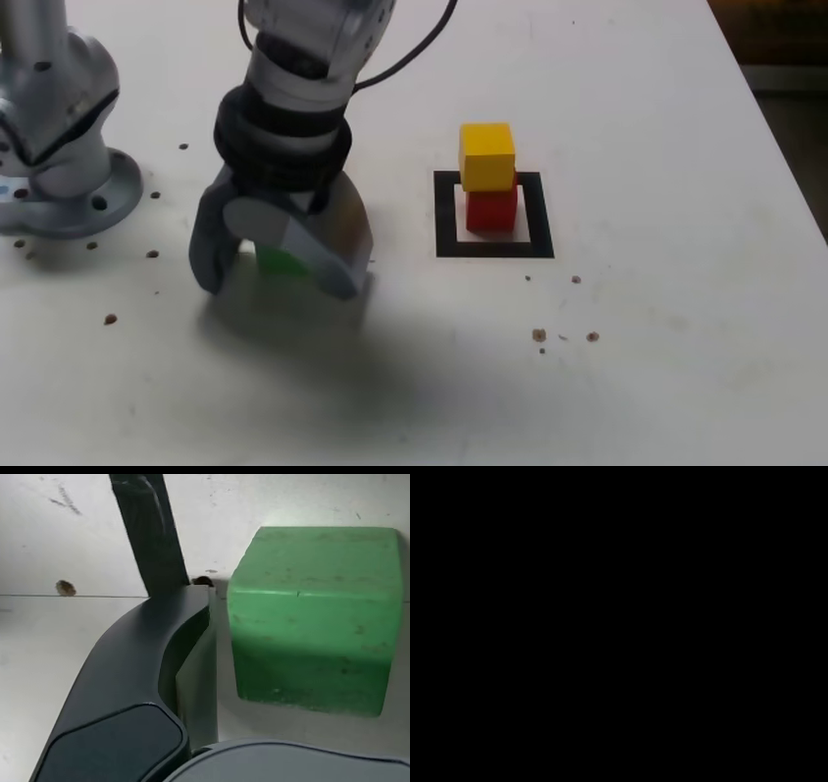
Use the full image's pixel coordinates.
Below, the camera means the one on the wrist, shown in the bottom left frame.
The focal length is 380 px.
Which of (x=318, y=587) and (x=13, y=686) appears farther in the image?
(x=13, y=686)

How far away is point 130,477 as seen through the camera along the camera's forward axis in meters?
0.122

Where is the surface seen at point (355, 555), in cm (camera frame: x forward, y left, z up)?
(9.3, -3.7, 1.7)

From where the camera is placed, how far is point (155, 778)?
0.208 ft

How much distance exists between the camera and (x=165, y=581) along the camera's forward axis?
0.464 feet

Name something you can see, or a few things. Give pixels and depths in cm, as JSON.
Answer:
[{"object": "green cube", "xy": [316, 613], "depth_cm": 8.5}, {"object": "short black tape bar", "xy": [146, 521], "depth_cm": 12.9}]

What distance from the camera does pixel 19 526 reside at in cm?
14.8

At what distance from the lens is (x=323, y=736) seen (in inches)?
6.36

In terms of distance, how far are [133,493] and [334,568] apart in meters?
0.070

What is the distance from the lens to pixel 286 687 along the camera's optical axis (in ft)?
0.324

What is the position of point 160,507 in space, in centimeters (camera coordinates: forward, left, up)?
(12.5, 1.4, 3.9)

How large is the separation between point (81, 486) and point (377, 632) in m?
0.103

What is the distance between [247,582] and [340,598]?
0.83 inches

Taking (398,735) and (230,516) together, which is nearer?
(230,516)

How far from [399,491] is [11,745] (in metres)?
0.282

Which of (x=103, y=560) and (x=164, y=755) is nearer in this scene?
(x=164, y=755)

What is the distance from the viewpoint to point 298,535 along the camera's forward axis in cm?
10.8

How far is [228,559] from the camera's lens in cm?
12.8
